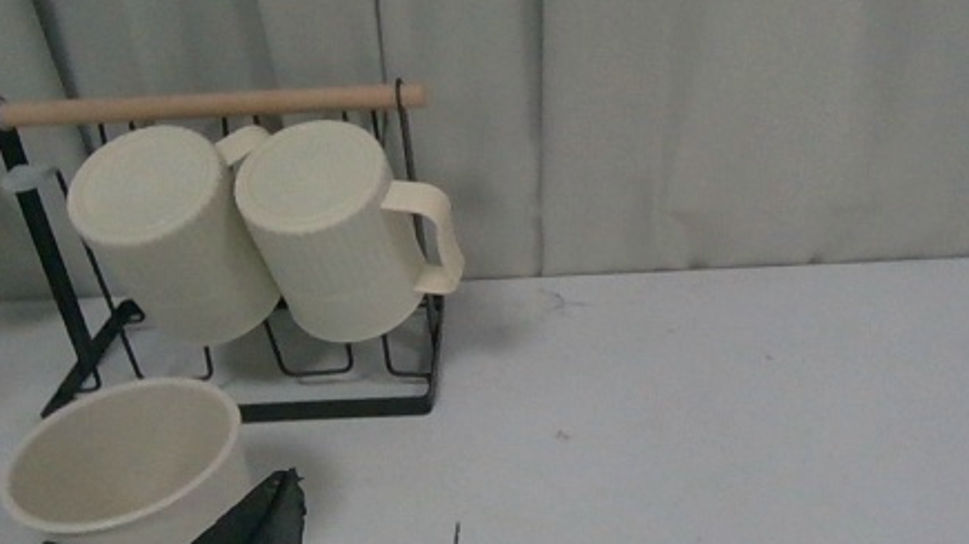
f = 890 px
1. narrower than 50 millimetres, the small white mug near (325,209)? True or false?
false
